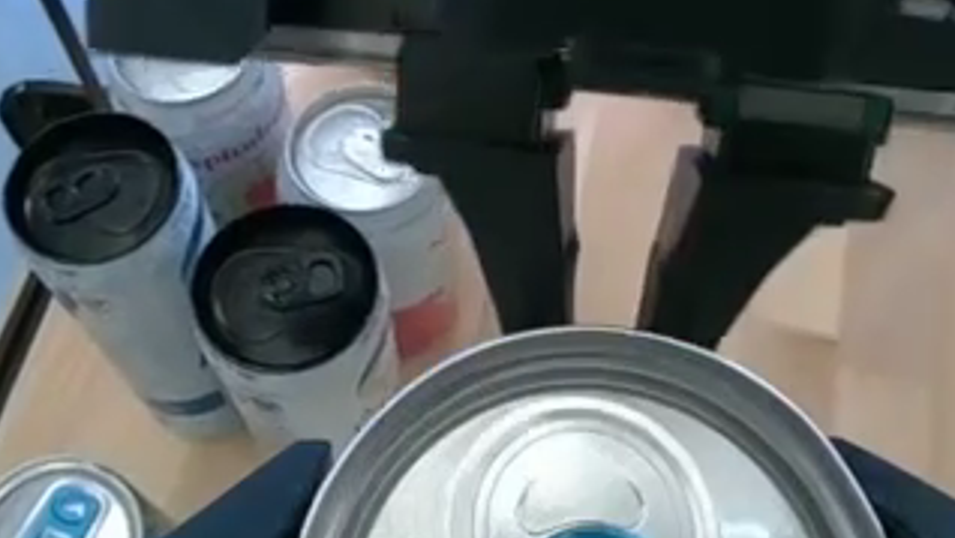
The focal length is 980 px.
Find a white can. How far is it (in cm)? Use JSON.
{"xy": [289, 287], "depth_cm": 27.8}
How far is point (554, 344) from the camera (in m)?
0.10
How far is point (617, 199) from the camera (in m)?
0.53
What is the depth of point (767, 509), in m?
0.09
